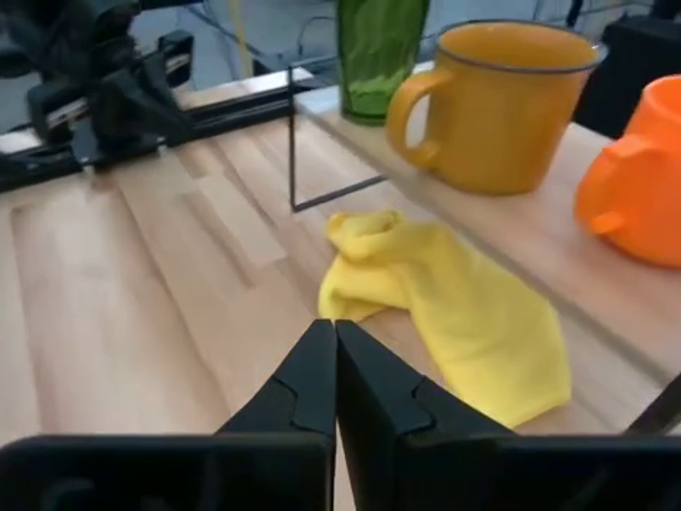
Q1. so is the green tumbler at (379, 23) left of the tool tip or what
a. Yes
b. No
A1. b

Q2. Is the gripper going to be short of the small orange mug at (666, 185) even after moving 8 cm in the direction it points?
a. Yes
b. No
A2. a

Q3. How far off are the gripper fingertips from the handle at (632, 148)?
a. 38.9 cm
b. 22.9 cm
c. 13.5 cm
A3. b

Q4. Report the horizontal and vertical correction that brings the gripper in line with the small orange mug at (666, 185).
a. left 18.7 cm / up 0.8 cm
b. right 18.7 cm / up 0.8 cm
A4. b

